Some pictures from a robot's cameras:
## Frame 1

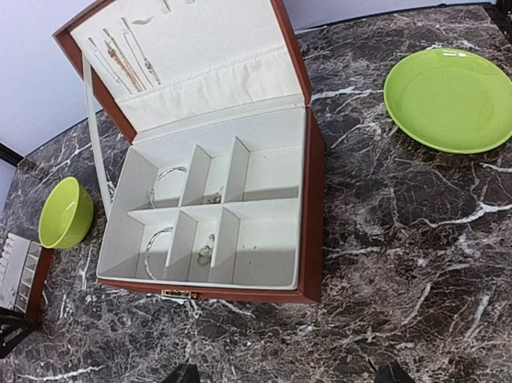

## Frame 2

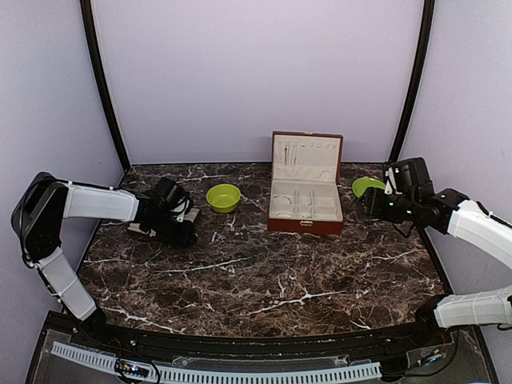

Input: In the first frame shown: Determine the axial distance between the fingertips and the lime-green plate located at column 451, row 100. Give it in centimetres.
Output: Roughly 25.5 cm
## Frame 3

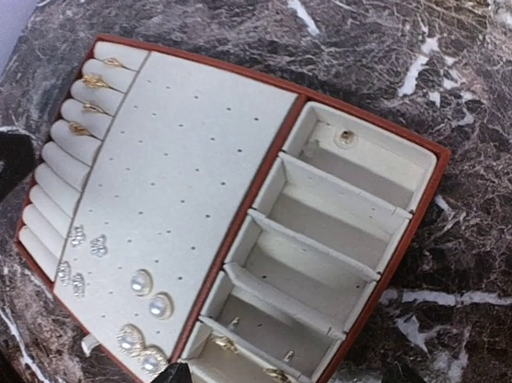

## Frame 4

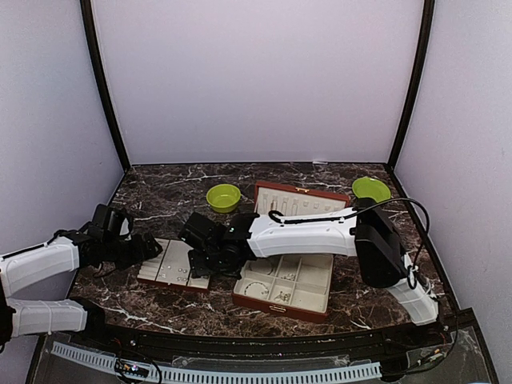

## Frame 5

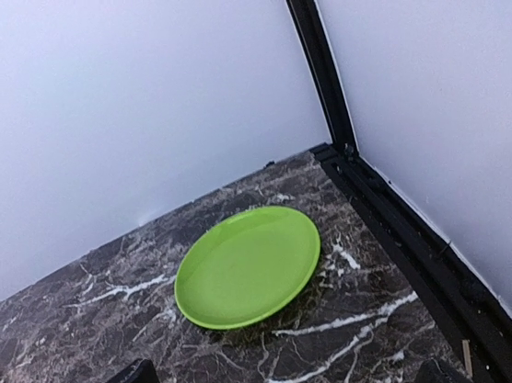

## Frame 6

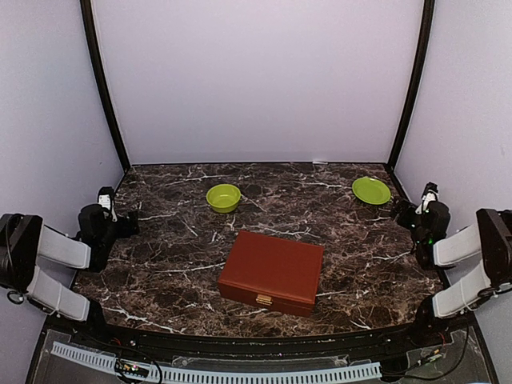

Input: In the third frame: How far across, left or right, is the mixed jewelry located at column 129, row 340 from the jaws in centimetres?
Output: 7.3 cm to the left
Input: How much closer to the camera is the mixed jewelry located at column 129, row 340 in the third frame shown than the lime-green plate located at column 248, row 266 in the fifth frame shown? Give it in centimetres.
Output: 17.3 cm
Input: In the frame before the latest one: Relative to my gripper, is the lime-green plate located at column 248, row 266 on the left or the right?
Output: Left
